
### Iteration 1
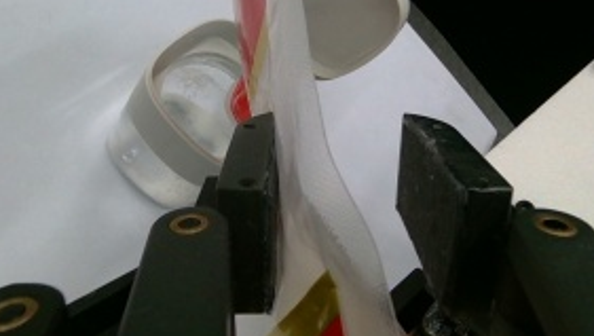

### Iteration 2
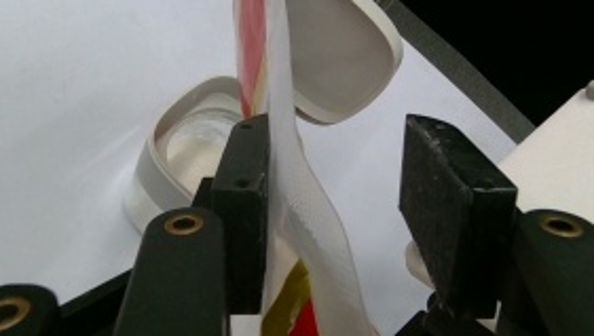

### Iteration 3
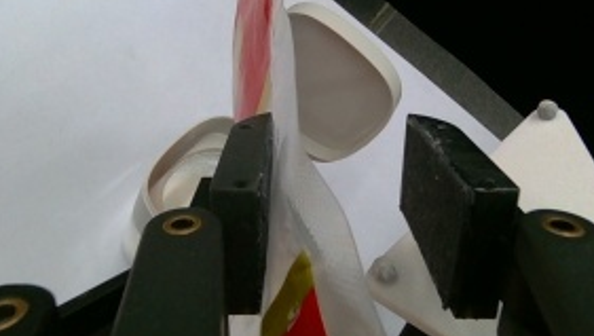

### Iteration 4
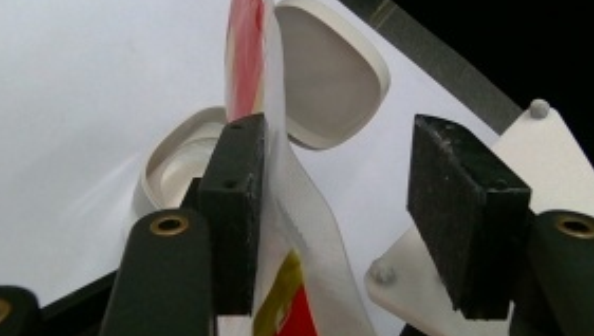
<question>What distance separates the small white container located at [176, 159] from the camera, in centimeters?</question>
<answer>25.2</answer>
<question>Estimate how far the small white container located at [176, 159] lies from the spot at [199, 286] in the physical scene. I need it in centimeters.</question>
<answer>20.1</answer>
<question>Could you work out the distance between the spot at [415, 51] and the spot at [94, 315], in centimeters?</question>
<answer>134.5</answer>
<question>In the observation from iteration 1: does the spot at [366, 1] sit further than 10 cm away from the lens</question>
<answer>yes</answer>
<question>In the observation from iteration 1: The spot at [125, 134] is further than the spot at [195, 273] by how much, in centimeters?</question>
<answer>19.5</answer>
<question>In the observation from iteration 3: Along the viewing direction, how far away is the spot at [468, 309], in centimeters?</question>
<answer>8.5</answer>
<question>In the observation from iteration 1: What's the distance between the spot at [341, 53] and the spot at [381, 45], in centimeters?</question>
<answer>2.4</answer>
